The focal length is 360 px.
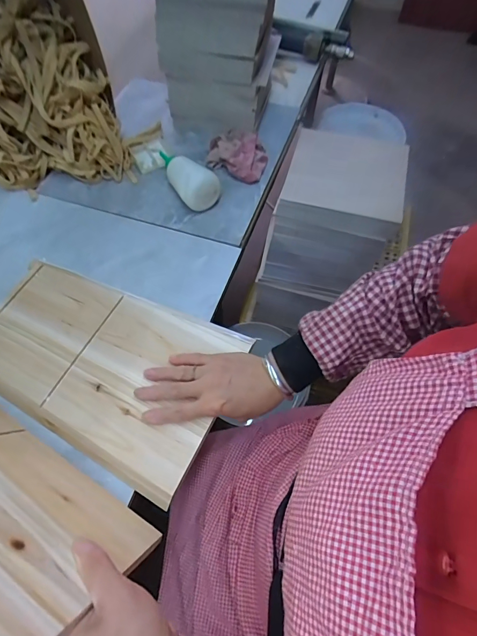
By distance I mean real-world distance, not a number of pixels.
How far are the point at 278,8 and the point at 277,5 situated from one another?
0.025 metres

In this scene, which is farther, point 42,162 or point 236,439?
point 42,162

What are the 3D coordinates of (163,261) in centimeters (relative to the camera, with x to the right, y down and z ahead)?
(-11.9, -8.9, 56.8)

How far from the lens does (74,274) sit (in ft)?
1.800

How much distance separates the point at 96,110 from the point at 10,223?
0.258 meters

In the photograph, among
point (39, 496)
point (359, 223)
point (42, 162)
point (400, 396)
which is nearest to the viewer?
point (400, 396)

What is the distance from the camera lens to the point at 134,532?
35.5 centimetres

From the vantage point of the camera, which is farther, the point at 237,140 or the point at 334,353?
the point at 237,140

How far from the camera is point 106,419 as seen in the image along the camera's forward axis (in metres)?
0.436

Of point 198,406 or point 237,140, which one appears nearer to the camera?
point 198,406

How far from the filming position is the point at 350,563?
0.192m

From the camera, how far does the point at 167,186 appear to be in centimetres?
65.0

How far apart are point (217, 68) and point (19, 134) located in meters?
0.378

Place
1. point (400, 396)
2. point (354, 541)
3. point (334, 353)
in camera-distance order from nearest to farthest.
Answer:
point (354, 541), point (400, 396), point (334, 353)

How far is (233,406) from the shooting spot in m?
0.417

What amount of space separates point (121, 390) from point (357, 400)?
11.87 inches

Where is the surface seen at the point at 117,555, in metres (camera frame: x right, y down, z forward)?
(-0.108, 0.212, 0.312)

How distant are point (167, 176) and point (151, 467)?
1.619 ft

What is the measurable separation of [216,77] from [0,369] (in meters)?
0.602

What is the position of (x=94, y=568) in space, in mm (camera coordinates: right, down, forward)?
(-111, 193, 269)

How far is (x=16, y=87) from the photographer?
63.3 centimetres

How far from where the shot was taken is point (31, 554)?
26.2 centimetres

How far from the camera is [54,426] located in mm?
440
